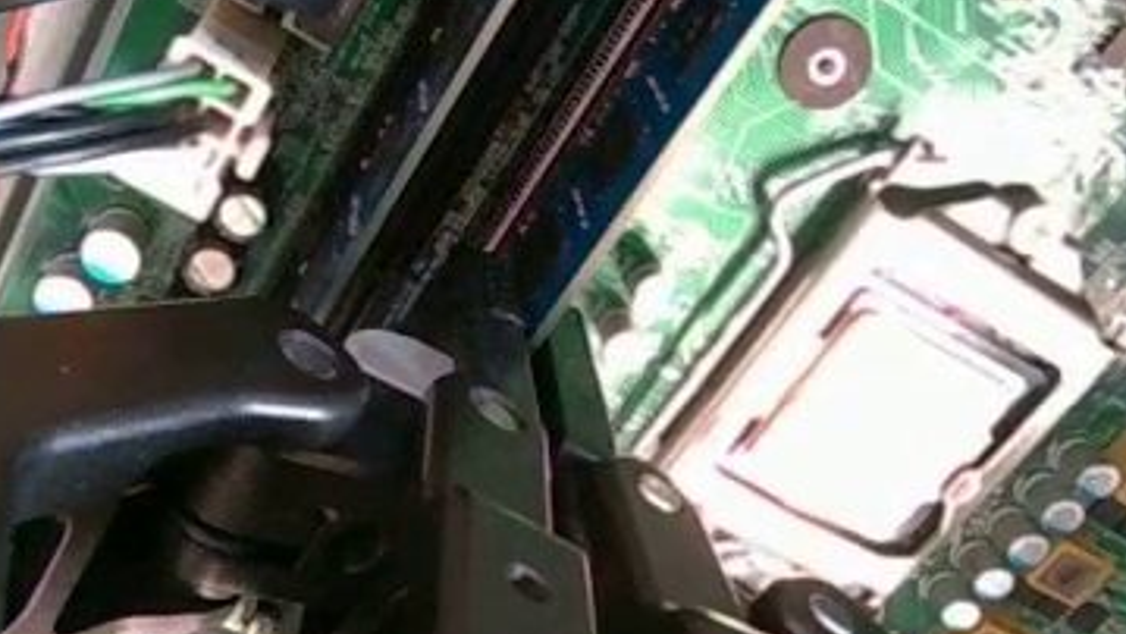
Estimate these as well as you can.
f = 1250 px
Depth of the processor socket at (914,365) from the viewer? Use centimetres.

About 17 centimetres

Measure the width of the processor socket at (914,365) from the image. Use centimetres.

About 5 centimetres

